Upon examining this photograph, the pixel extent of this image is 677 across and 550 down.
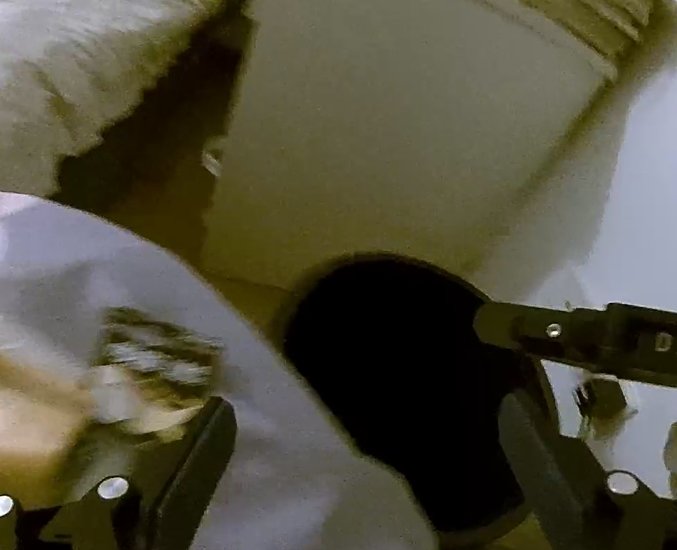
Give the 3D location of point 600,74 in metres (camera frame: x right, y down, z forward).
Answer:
(0.441, -0.353, 0.579)

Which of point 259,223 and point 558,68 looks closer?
point 558,68

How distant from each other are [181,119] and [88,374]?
1.30 m

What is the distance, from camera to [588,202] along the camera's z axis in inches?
25.45

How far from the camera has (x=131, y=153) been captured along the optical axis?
93.9 centimetres

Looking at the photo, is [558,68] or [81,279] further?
[558,68]

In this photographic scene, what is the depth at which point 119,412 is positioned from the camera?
163 mm

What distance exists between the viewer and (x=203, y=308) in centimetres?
22.5

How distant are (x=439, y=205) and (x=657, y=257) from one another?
430 mm

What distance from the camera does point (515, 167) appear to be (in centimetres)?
74.6

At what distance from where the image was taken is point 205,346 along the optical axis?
0.20 metres

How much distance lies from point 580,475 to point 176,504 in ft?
0.28

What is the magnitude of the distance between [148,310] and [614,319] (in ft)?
0.68

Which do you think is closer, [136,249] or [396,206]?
[136,249]

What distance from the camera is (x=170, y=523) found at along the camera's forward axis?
0.07m

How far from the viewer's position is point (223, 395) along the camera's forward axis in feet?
0.62

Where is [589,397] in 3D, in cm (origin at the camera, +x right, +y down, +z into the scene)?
(32.6, 15.9, 47.5)

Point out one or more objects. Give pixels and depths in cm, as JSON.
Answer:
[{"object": "white cabinet", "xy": [391, 118], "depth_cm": 67.7}, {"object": "white plastic bag", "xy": [117, 396], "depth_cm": 16.7}]
